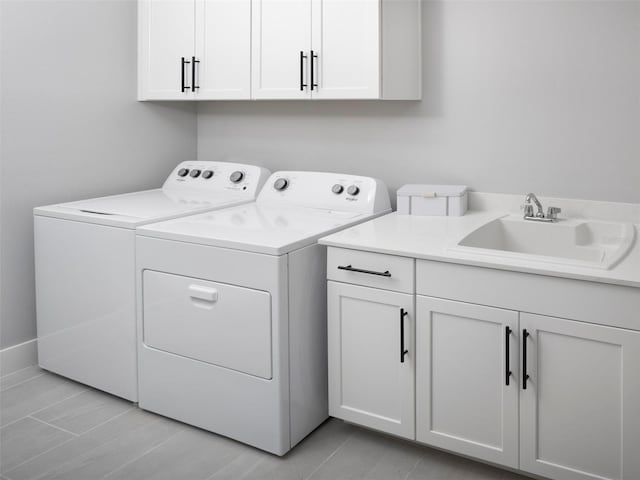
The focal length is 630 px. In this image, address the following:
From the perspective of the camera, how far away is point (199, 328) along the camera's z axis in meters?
2.32

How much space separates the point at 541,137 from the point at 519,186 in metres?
0.21

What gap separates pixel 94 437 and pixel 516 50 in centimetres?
221

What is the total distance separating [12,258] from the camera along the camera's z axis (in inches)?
111

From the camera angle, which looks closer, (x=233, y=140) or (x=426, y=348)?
(x=426, y=348)

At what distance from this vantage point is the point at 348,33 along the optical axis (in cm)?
254

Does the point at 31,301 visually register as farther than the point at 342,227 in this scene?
Yes

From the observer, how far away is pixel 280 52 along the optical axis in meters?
2.74

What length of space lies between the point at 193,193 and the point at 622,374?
2165 mm

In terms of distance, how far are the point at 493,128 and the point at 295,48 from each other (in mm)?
900

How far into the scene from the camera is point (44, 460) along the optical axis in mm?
2188

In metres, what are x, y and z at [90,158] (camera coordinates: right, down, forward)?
(-1.10, -0.39, 3.03)

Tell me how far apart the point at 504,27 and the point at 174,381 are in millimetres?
1911

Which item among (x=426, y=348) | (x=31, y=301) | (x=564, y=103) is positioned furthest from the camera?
(x=31, y=301)

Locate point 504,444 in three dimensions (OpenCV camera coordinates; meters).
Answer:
(0.58, 0.64, 1.98)

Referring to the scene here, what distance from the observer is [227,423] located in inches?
90.8

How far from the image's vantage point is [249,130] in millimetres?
3324

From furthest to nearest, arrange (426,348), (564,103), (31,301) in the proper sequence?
(31,301), (564,103), (426,348)

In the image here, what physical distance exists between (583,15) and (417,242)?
1.10 meters

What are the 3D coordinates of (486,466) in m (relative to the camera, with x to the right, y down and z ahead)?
(0.56, 0.77, 2.14)

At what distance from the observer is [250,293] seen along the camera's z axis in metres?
2.17

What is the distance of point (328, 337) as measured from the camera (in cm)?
227
